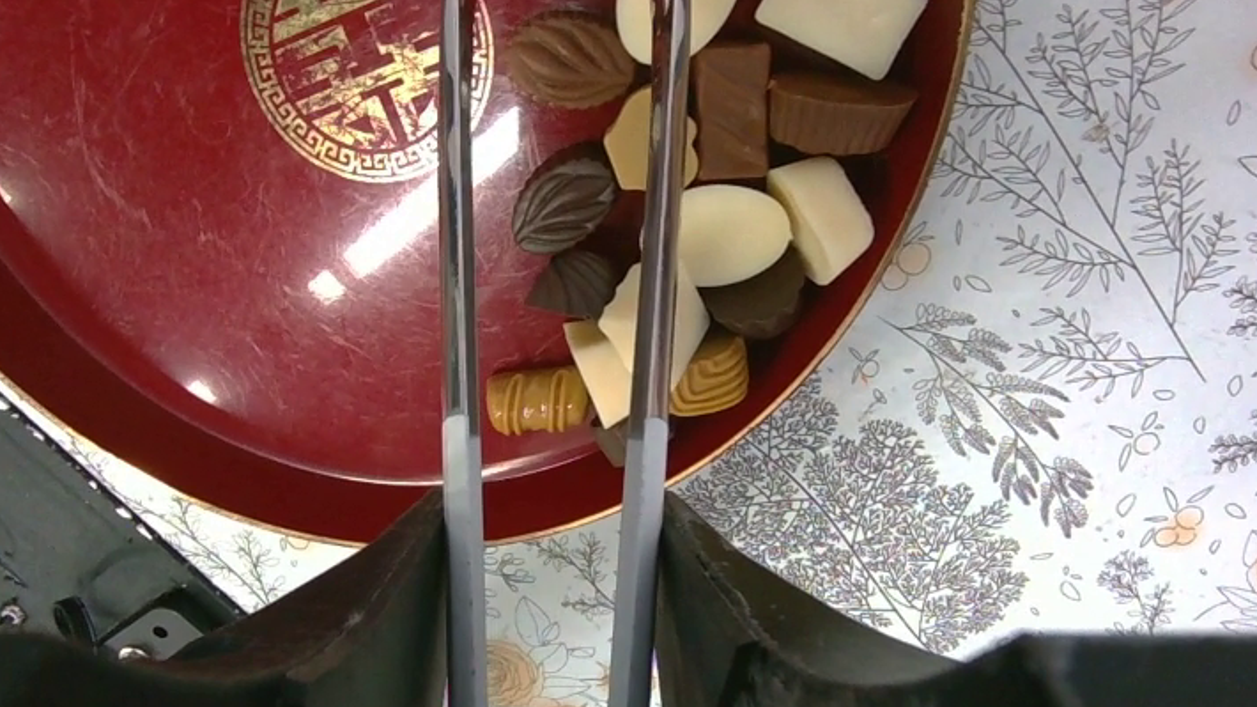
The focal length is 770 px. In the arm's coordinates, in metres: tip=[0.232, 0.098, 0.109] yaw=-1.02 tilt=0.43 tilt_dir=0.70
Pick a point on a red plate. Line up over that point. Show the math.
Red plate: pixel (130, 153)
Going straight down, the gripper lands at: (575, 355)
Offset right in the picture ≈ -0.134 m
Offset up in the picture ≈ 0.053 m
Picture right, in the arm's axes = (cos(yaw), sin(yaw)) = (cos(-1.02), sin(-1.02)) = (0.523, -0.852)
Picture up, in the arm's axes = (-sin(yaw), cos(yaw)) = (0.852, 0.523)
Move = offset right * picture right + offset up * picture up = -0.134 * (0.523, -0.852) + 0.053 * (0.852, 0.523) = (-0.025, 0.142) m
Goal = tip + move = (0.232, 0.098) + (-0.025, 0.142) = (0.207, 0.240) m
Length of the move = sqrt((-0.025)^2 + 0.142^2) = 0.144 m
Lined up before the move (within 0.02 m)? 0.144 >= 0.02, so no
